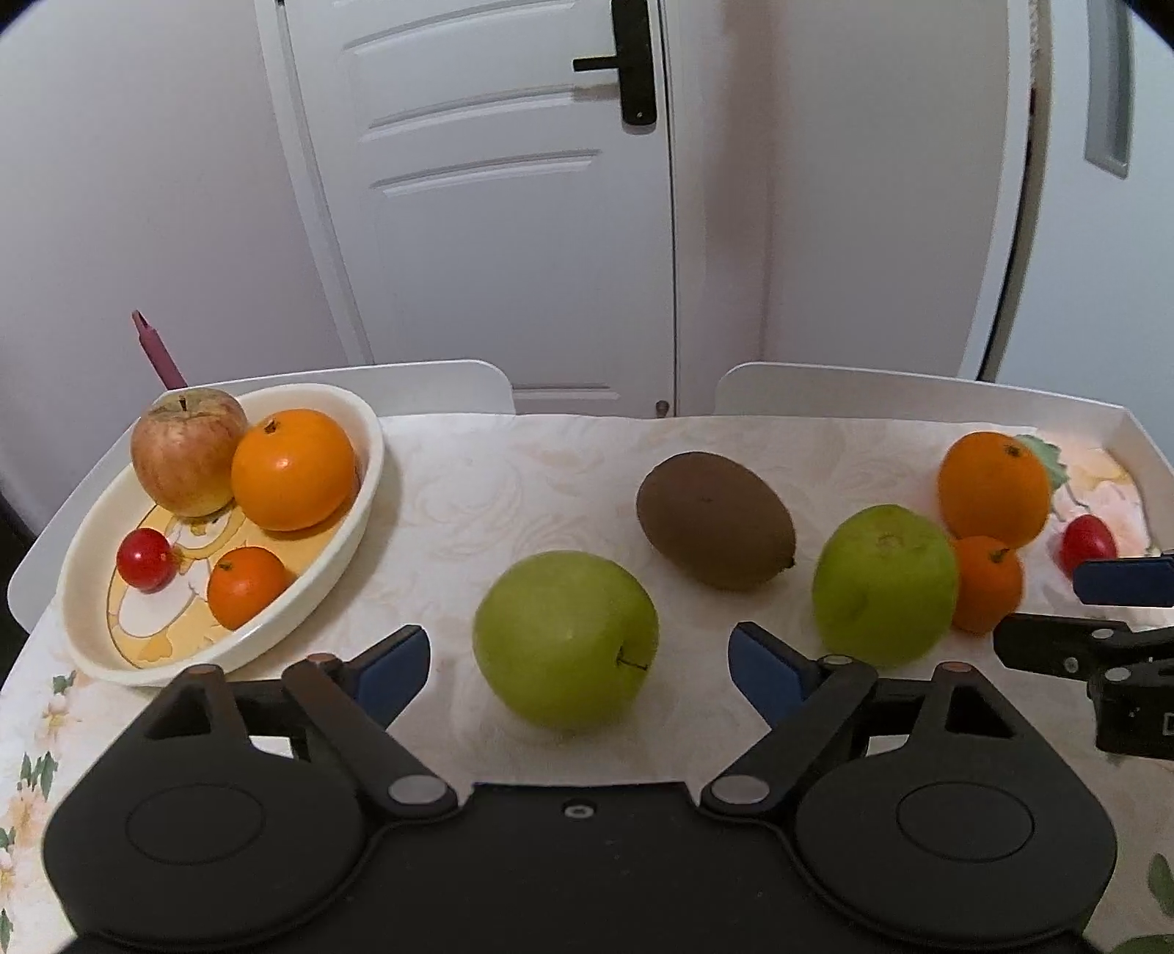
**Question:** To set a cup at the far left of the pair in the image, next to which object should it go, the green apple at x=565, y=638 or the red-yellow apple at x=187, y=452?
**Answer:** the red-yellow apple

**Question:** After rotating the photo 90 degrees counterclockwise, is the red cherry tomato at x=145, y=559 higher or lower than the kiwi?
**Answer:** lower

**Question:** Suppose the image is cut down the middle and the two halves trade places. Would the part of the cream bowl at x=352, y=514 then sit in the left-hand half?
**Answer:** no

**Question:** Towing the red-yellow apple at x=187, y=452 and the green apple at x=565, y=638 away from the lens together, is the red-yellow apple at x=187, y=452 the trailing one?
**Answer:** no

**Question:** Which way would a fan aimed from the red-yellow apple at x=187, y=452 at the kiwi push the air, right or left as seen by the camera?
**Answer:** right

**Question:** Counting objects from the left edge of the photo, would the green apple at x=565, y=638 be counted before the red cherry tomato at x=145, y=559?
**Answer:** no

